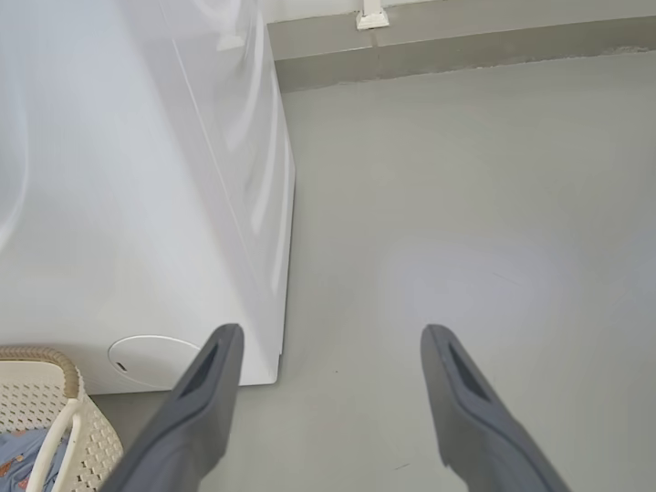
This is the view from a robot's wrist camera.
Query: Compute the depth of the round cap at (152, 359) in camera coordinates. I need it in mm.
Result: 428 mm
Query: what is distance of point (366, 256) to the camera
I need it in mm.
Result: 617 mm
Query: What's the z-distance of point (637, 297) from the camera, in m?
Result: 0.516 m
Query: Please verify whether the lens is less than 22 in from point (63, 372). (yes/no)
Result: yes
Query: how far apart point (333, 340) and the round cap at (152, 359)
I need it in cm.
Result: 20.1 cm
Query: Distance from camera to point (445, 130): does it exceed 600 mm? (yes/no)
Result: yes
